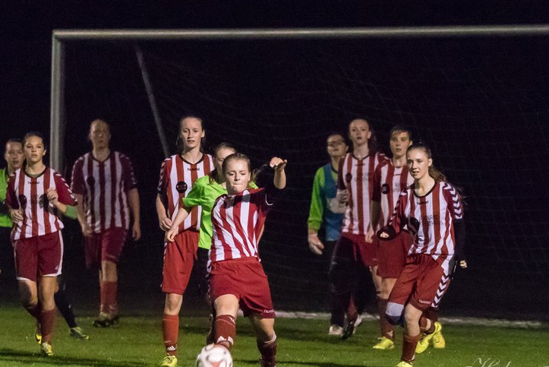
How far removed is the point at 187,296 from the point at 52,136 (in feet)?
28.3

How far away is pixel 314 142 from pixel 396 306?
28387mm

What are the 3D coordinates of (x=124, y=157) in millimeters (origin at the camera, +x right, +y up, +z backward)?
(-1409, 242, -25085)

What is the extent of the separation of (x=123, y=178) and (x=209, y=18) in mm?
23695

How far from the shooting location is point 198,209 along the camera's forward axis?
60.3 ft

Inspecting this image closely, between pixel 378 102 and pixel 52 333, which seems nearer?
pixel 52 333

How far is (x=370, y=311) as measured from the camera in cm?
3016

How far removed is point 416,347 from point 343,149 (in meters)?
4.66

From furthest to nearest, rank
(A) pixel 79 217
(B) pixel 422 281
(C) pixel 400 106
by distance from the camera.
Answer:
(C) pixel 400 106 → (A) pixel 79 217 → (B) pixel 422 281

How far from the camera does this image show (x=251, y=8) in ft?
159

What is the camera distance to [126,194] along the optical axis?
2505 centimetres

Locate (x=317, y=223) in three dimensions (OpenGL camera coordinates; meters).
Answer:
(0.38, -0.35, -24.01)

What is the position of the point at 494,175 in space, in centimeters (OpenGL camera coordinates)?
(351, 12, -4271)

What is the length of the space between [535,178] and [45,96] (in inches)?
355

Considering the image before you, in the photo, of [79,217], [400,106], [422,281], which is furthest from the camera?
[400,106]

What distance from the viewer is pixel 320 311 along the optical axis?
28.8 m

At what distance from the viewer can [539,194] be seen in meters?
46.2

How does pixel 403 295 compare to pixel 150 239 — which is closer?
pixel 403 295

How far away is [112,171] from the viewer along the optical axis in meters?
25.2

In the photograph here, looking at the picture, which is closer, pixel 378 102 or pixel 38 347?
pixel 38 347

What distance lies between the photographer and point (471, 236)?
134 feet

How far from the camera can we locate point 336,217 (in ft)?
80.8

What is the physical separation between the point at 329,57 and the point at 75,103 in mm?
7385
